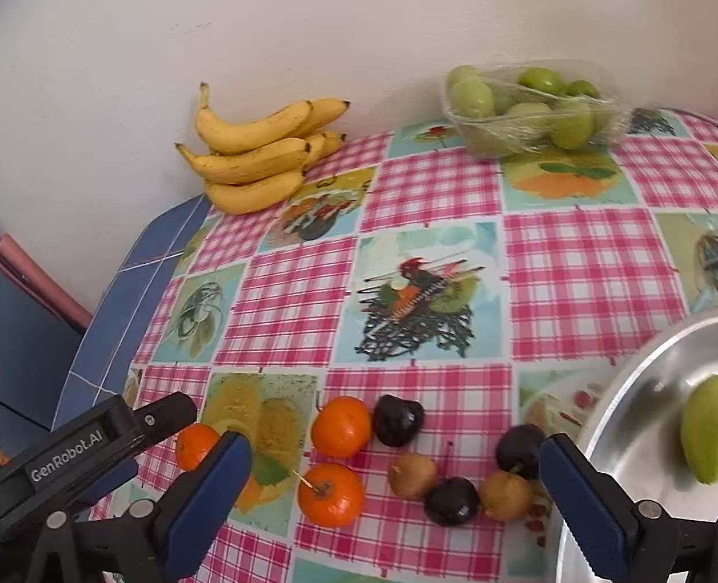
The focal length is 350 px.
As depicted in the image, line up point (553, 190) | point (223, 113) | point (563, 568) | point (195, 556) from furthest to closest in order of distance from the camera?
point (223, 113), point (553, 190), point (563, 568), point (195, 556)

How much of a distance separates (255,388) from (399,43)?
400 mm

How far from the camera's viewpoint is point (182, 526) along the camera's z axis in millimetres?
60

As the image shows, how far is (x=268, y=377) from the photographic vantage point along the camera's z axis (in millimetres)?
260

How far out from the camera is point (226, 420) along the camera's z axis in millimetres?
254

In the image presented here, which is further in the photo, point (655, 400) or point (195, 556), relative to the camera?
point (655, 400)

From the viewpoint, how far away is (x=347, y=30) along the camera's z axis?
13.34 inches

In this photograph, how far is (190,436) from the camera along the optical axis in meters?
0.217

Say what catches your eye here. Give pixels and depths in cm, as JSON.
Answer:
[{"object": "table", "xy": [575, 272], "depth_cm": 20.3}, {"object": "steel bowl", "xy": [615, 403], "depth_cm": 12.3}]

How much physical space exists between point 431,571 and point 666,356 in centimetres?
16.5

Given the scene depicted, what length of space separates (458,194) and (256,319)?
0.687 feet

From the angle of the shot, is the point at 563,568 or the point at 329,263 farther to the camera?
the point at 329,263

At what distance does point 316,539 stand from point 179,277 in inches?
14.67

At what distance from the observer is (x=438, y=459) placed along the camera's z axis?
17.4cm

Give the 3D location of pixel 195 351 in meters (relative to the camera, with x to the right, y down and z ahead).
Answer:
(-0.164, 0.055, 0.320)

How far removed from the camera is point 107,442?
0.338 ft

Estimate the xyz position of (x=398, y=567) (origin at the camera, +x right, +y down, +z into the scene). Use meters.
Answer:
(0.018, 0.145, 0.143)

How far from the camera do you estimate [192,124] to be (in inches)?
18.84
